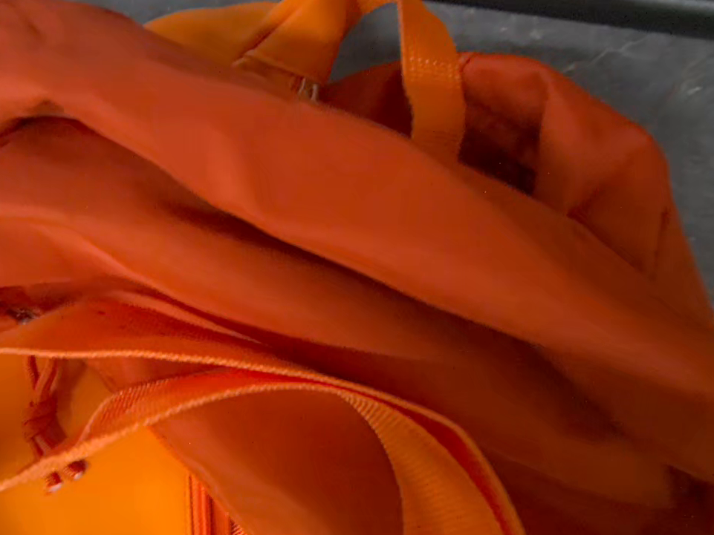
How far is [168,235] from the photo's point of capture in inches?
4.49

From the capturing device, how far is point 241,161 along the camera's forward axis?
0.369 ft

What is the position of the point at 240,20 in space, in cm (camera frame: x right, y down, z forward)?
(-4.4, -8.5, 19.1)

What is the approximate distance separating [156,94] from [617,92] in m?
0.171

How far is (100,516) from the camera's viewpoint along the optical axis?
185 millimetres

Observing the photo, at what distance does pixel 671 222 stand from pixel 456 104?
7.4 cm

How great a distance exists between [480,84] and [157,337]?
5.05 inches

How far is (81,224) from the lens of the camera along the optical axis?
116 mm

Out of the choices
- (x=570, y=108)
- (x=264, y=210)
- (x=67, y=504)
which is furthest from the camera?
(x=67, y=504)

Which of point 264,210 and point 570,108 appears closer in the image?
point 264,210

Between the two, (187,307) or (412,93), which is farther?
(412,93)

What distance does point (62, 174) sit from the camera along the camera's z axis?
12.2 centimetres

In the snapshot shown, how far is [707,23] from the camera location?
174 millimetres

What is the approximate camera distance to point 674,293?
152mm

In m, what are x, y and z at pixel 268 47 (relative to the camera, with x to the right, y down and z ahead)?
(-0.032, -0.072, 0.183)

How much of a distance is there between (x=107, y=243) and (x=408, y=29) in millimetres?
110

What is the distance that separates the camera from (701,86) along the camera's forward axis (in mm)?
197

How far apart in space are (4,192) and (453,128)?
0.434 ft

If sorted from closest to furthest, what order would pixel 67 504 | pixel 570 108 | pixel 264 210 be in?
pixel 264 210 → pixel 570 108 → pixel 67 504

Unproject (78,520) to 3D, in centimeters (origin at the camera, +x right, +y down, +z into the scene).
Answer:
(-11.1, 9.4, 18.5)

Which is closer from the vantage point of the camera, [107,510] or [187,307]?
[187,307]

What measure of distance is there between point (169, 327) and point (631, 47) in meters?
0.196

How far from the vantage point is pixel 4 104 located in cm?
12.2
